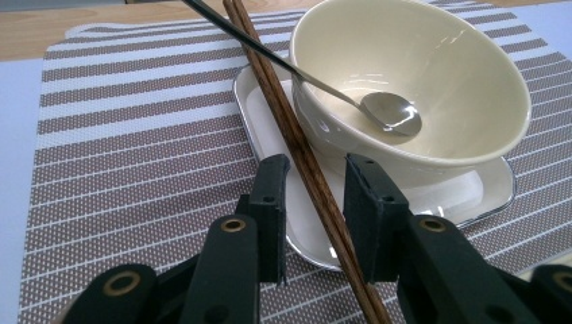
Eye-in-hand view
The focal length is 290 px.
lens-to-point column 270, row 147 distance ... 19 centimetres.
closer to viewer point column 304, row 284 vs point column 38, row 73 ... Point column 304, row 284.
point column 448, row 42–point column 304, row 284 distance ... 17 centimetres.
